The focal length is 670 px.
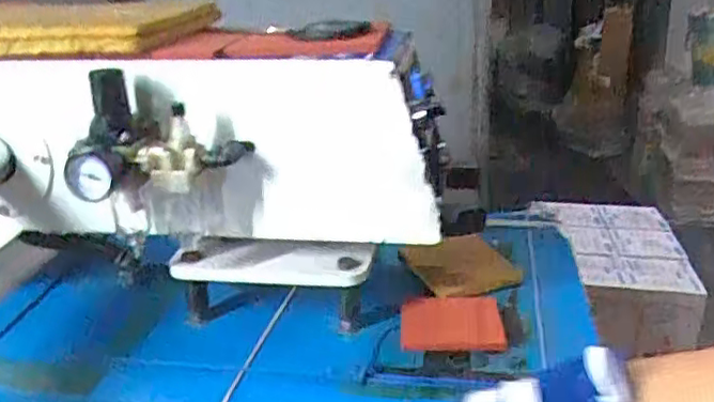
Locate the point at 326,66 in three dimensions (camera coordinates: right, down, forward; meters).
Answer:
(-0.025, -0.111, 0.554)

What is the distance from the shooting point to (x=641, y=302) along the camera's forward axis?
4.870ft

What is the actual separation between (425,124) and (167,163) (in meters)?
0.218

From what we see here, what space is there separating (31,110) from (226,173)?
0.189m

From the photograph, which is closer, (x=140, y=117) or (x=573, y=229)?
(x=140, y=117)

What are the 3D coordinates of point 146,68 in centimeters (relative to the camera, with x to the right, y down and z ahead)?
(-17.5, -11.0, 55.7)

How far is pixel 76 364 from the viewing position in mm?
600

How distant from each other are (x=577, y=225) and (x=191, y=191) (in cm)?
140.1

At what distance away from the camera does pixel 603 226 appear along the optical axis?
1.746 meters

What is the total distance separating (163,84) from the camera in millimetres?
570

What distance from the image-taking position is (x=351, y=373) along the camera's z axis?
55.8cm

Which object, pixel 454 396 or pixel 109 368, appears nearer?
pixel 454 396

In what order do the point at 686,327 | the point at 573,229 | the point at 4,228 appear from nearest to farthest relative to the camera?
the point at 4,228 → the point at 686,327 → the point at 573,229

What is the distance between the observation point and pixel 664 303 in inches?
59.08

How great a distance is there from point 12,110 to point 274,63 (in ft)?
0.803

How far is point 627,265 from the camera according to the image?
155.1 cm

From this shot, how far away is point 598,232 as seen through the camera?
5.642ft

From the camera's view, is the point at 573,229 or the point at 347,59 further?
the point at 573,229

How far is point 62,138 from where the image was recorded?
23.59 inches

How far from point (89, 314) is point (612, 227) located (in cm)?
144.2

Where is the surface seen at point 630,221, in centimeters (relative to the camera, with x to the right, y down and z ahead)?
(72.6, 5.5, 177.5)

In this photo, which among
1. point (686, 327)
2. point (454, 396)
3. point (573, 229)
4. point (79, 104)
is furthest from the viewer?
point (573, 229)

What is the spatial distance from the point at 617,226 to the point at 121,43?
1.496 m
